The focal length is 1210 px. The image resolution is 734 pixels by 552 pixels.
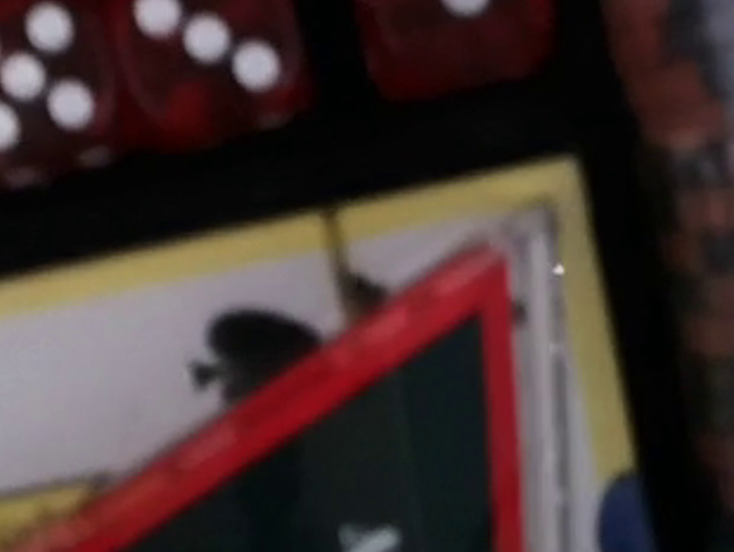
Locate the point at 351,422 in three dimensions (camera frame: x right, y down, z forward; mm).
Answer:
(-1, 12, 96)

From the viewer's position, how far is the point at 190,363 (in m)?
0.10

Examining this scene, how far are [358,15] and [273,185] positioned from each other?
1.7 centimetres

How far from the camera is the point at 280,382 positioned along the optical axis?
9.6cm

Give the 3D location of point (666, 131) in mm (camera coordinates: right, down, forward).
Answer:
(24, -11, 96)

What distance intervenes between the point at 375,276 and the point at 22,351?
1.19 inches

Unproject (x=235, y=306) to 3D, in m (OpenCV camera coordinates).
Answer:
(-0.011, 0.003, 0.099)

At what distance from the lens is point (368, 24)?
0.10 metres

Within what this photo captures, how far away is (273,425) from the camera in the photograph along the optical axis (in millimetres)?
96

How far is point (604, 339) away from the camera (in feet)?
0.33

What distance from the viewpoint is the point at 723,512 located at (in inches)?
3.94

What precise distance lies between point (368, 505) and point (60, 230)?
0.116 ft

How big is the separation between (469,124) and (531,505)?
3.3 centimetres

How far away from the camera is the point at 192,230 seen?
0.10 meters

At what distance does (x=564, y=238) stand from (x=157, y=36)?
1.51 inches

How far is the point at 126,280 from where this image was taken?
0.10m

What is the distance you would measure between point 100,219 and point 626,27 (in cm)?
4.7

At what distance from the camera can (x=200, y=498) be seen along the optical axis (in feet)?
0.31
